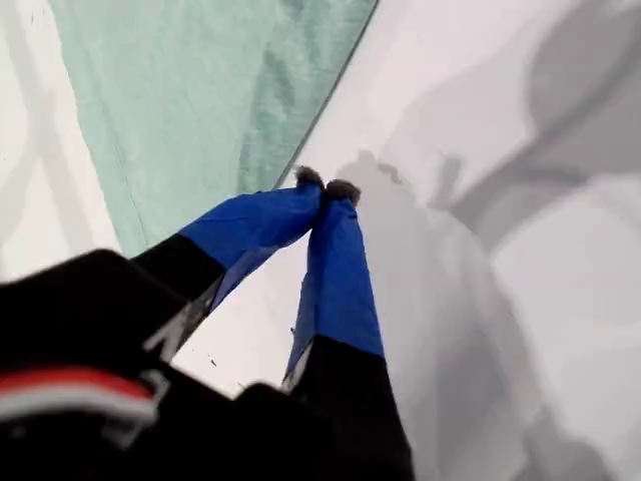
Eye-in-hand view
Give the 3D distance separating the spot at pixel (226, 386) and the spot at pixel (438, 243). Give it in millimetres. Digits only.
150
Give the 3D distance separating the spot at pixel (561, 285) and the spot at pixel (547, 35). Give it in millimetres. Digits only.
86
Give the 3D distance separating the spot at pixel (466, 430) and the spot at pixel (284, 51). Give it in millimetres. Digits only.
188
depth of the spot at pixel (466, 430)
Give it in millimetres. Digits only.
194
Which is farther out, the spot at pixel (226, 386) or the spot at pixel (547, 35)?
spot at pixel (226, 386)
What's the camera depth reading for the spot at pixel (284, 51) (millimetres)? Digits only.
239
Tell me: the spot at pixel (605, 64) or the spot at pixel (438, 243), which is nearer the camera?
spot at pixel (605, 64)
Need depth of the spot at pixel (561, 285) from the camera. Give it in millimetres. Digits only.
172
